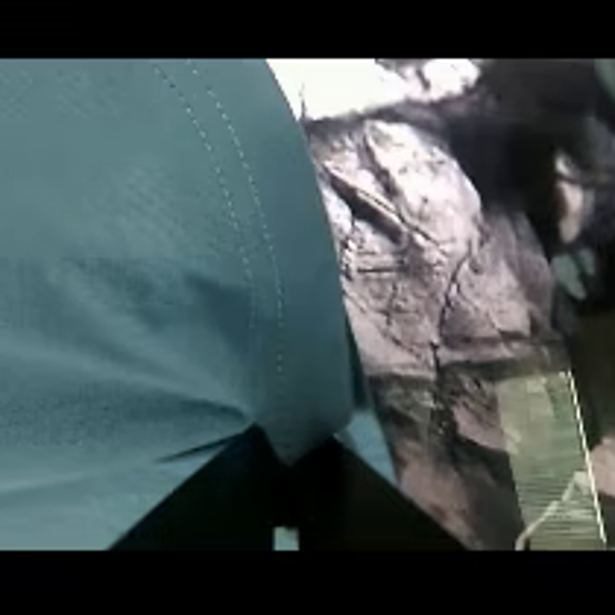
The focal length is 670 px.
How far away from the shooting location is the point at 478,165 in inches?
6.57

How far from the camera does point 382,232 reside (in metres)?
0.18

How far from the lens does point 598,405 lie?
8.00 inches

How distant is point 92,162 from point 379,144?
72 millimetres

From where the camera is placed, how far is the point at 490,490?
0.23 metres

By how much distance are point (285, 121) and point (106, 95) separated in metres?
0.04

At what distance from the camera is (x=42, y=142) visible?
0.553 feet

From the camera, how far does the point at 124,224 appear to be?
17.8 centimetres

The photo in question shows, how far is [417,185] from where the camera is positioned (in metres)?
0.17

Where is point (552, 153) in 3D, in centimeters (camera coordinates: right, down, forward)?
(5.7, -3.6, 16.4)

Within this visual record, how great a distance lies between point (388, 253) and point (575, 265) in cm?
4.8

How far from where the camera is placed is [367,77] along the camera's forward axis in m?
0.16

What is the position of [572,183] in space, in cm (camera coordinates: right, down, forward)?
(6.3, -3.0, 16.7)

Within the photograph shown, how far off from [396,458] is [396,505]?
0.372 ft

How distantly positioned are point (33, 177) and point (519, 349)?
0.14 metres

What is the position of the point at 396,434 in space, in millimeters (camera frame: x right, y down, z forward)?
(29, 41, 218)

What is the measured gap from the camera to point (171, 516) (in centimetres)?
10.4

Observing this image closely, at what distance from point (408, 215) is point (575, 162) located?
40mm
